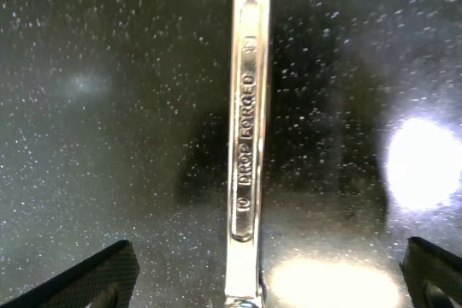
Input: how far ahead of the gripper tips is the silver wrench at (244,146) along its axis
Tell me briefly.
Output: The approach-axis offset between the TCP and the silver wrench at (244,146) is 26 millimeters.
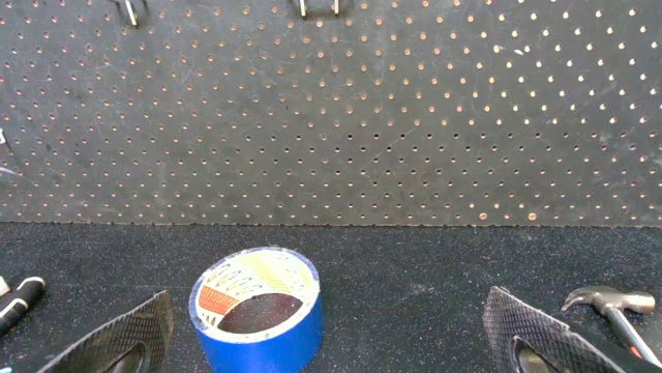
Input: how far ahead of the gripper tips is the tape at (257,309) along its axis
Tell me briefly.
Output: The approach-axis offset between the TCP and the tape at (257,309) is 129 millimeters.
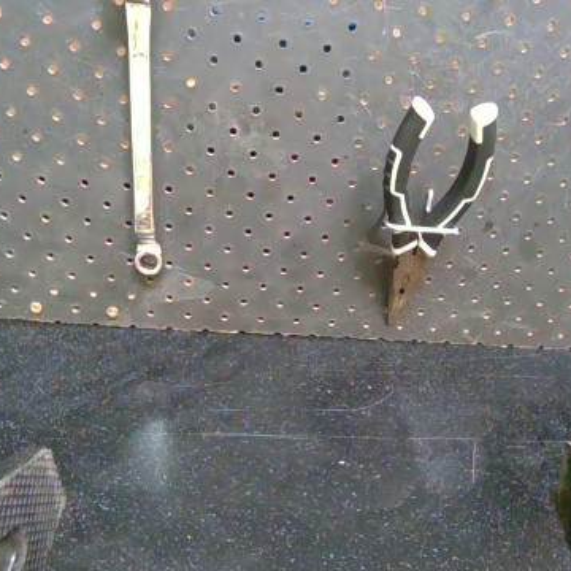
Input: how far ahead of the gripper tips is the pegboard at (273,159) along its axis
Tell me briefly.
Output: The approach-axis offset between the TCP and the pegboard at (273,159) is 259 millimeters.
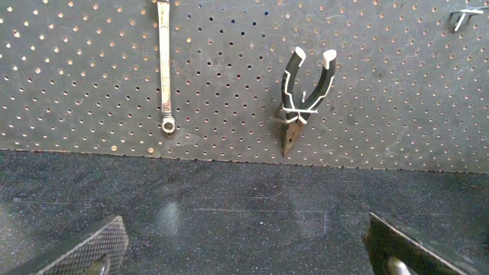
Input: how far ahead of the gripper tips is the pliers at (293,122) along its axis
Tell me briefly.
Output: The approach-axis offset between the TCP and the pliers at (293,122) is 243 millimeters.
